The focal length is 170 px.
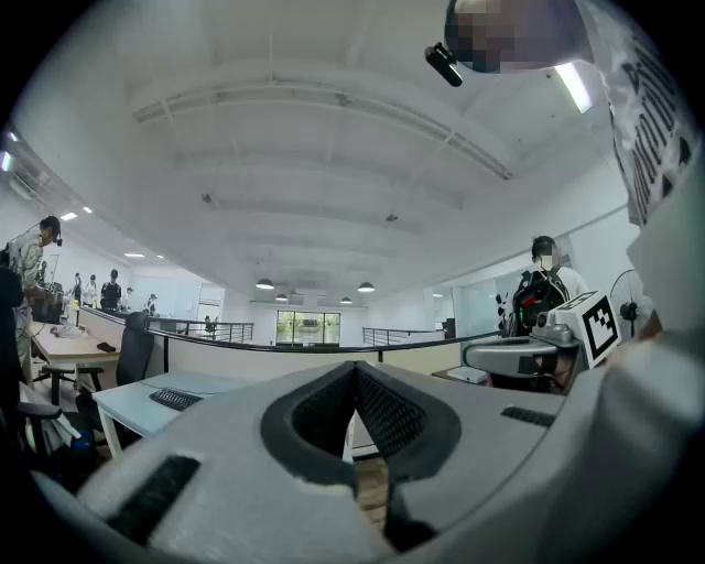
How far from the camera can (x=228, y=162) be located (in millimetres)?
2098

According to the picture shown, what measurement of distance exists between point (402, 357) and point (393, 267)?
5.08 metres

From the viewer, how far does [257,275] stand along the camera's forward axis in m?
6.78

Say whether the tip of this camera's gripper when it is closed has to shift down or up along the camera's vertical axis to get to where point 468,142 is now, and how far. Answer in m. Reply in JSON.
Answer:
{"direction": "up", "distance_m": 1.937}

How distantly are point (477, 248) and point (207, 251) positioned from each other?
6639 mm

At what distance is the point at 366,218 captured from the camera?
13.362 feet

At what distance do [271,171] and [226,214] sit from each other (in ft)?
6.97

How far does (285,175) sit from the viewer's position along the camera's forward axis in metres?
2.72

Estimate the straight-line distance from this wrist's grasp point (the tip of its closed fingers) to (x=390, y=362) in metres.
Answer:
1.47

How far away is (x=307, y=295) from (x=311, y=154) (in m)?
6.15

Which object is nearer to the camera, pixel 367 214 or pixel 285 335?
pixel 367 214

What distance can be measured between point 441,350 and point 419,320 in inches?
141.81

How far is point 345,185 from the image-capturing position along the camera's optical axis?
3.04m

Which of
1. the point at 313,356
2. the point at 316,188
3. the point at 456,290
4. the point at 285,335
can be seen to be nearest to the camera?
the point at 313,356

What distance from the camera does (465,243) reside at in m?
3.28

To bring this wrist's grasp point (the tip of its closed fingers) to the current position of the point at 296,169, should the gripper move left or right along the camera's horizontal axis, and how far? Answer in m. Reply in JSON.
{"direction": "left", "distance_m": 0.939}

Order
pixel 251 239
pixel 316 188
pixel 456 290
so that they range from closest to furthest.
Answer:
pixel 316 188 < pixel 251 239 < pixel 456 290

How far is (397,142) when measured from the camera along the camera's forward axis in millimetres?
2064

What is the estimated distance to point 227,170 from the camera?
7.240 ft

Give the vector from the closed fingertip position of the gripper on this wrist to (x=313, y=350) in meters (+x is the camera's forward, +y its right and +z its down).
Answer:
(1.135, -0.317, 0.520)

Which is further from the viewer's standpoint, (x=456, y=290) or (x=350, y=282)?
(x=350, y=282)

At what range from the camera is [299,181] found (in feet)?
9.46

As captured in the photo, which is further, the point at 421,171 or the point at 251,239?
the point at 251,239

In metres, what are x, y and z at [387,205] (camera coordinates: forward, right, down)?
(3.569, 0.808, -1.705)

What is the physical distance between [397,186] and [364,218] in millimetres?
1346

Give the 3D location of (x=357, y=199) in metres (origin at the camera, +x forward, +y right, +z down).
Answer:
(3.440, 0.120, -1.760)

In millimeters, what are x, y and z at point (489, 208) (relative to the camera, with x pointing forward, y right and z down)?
(2601, 2759, -1421)
